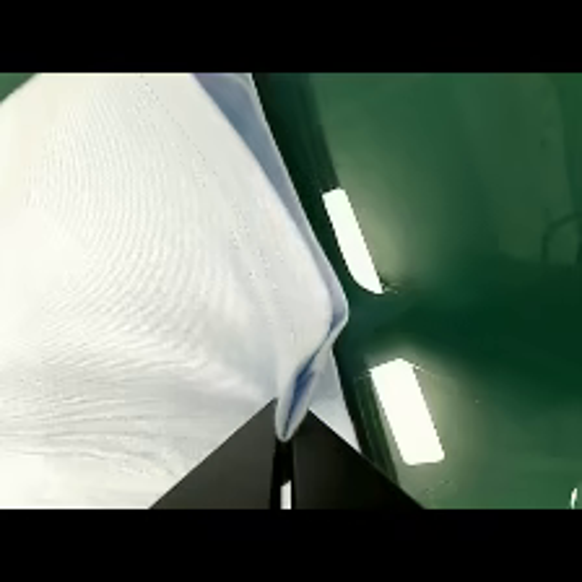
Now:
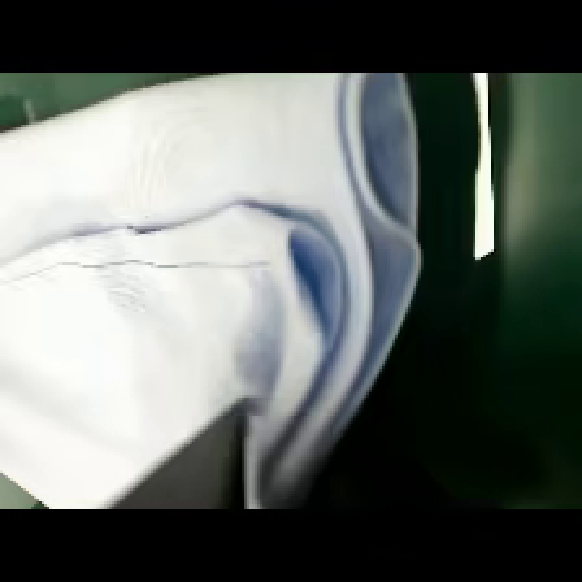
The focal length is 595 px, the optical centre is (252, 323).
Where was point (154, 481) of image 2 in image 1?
on the gripper
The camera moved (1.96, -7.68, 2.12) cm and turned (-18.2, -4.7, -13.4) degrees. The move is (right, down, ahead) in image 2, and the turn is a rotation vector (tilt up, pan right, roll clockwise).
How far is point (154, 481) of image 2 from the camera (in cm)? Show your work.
Match in image 1: it moves with the camera, so can't triangulate
Depth by eye ≈ 11.4 cm
